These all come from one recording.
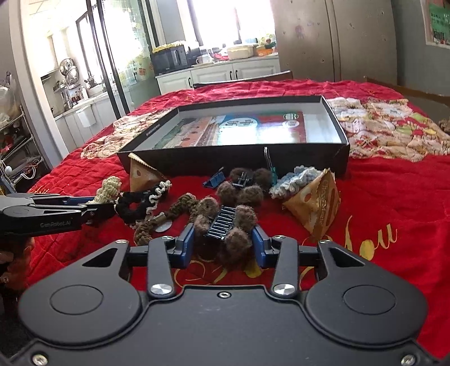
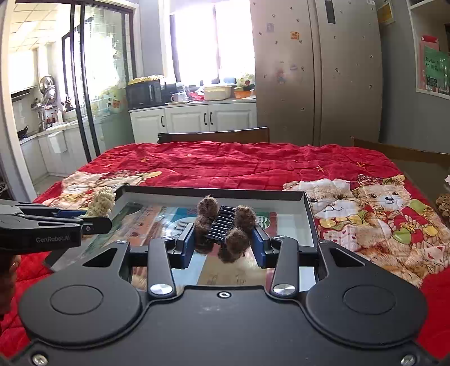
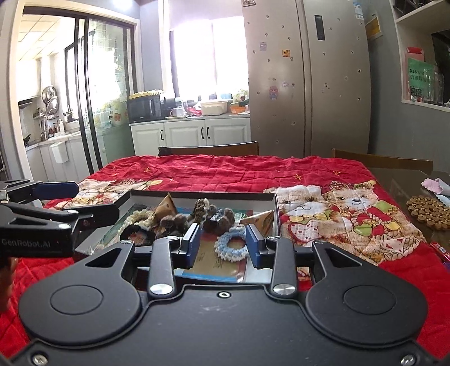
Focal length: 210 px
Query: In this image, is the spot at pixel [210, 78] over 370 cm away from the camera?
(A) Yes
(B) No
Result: (B) No
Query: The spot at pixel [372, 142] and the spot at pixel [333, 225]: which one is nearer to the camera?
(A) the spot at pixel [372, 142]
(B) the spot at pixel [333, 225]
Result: (B) the spot at pixel [333, 225]
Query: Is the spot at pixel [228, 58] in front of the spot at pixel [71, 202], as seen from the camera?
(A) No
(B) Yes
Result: (A) No
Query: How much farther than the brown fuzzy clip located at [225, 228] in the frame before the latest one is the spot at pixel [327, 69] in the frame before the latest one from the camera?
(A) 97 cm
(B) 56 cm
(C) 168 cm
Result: (A) 97 cm
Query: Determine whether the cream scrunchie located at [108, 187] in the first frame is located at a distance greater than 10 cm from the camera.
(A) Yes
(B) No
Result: (A) Yes
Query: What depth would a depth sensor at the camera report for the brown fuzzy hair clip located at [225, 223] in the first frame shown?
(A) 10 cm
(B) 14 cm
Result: (B) 14 cm
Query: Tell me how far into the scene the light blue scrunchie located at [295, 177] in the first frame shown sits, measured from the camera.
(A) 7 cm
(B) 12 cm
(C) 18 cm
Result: (C) 18 cm
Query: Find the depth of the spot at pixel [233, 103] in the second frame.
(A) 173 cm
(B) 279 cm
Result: (A) 173 cm
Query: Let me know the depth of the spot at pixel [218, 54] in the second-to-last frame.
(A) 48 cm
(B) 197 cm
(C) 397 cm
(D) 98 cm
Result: (B) 197 cm
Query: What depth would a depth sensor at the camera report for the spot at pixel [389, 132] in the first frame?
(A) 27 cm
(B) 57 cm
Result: (A) 27 cm
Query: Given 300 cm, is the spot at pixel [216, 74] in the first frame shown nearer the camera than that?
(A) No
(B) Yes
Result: (B) Yes
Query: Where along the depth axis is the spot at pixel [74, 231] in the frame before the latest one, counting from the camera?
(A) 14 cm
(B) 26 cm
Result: (A) 14 cm
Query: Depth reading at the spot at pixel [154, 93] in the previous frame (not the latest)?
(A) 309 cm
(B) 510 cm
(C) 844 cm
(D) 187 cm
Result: (D) 187 cm
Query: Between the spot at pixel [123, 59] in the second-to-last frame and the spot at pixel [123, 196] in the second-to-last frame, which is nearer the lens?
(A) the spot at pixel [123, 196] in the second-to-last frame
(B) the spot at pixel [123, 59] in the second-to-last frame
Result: (A) the spot at pixel [123, 196] in the second-to-last frame
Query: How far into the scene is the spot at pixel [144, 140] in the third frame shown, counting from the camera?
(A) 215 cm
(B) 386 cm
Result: (A) 215 cm
